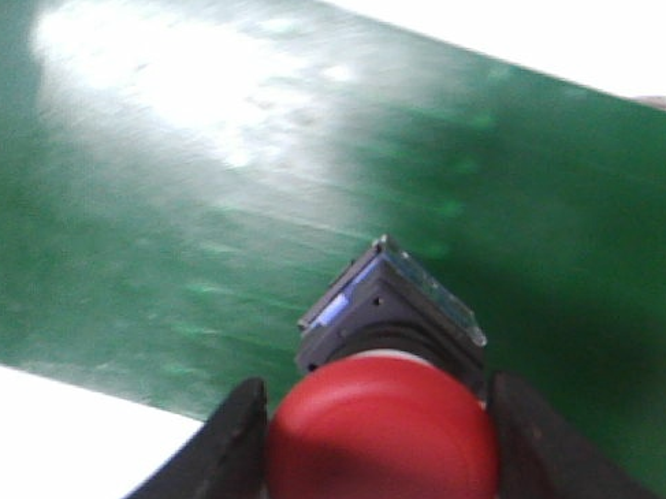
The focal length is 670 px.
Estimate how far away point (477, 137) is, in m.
0.220
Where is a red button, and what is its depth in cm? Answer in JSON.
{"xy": [383, 446], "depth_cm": 9.8}
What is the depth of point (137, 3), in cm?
21.4
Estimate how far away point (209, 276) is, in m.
0.228
